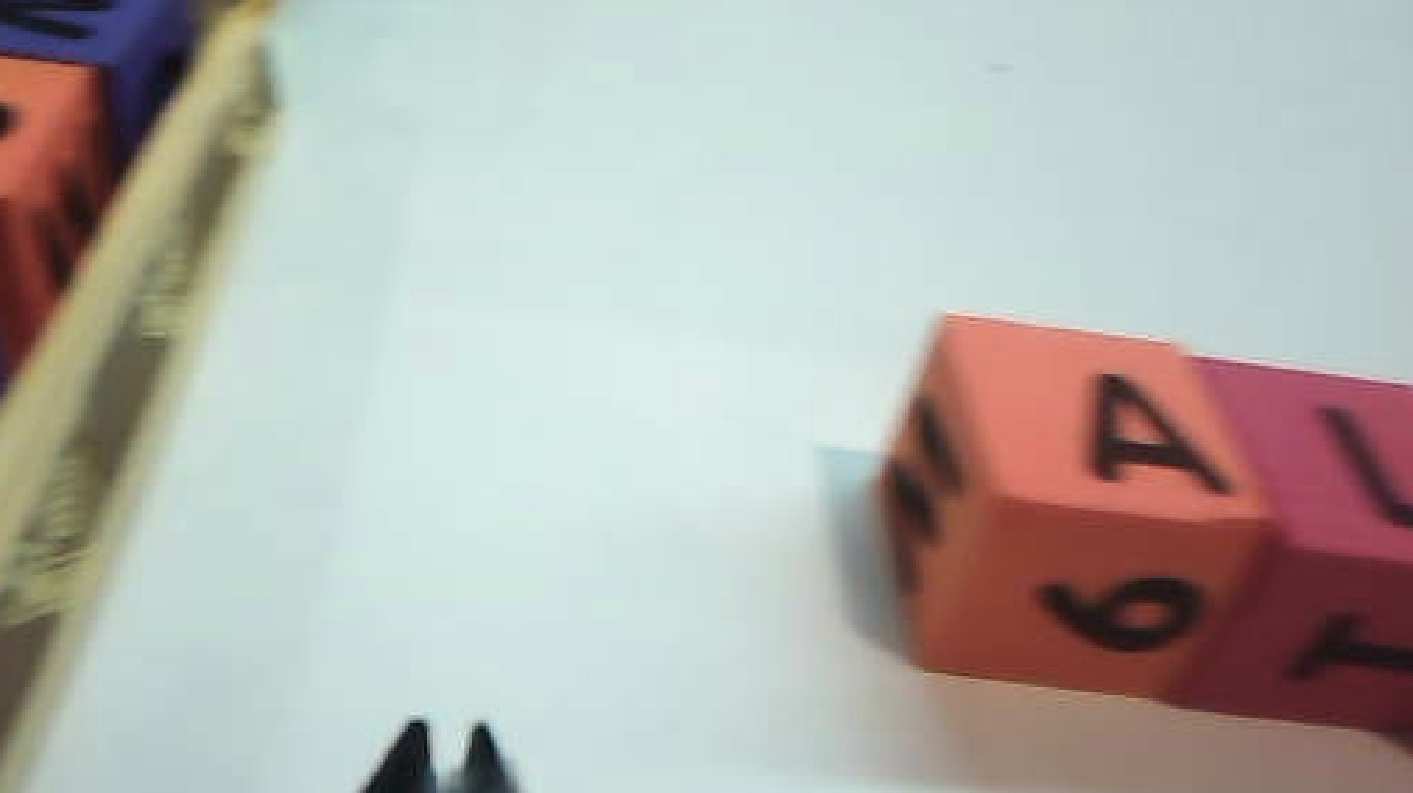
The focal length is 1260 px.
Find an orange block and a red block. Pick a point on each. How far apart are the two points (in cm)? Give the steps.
Orange block: pixel (1068, 492), depth ≈ 22.7 cm
Red block: pixel (1330, 640), depth ≈ 24.0 cm
Difference in the image plane ≈ 6.2 cm
Depth difference = 24.0 - 22.7 = 1.3 cm
Straight-line distance = √(difference in the image plane² + depth difference²) = √(6.2² + 1.3²) = 6.3 cm
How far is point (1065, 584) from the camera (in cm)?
23.8
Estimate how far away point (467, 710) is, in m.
0.235
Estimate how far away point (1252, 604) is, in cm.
23.6
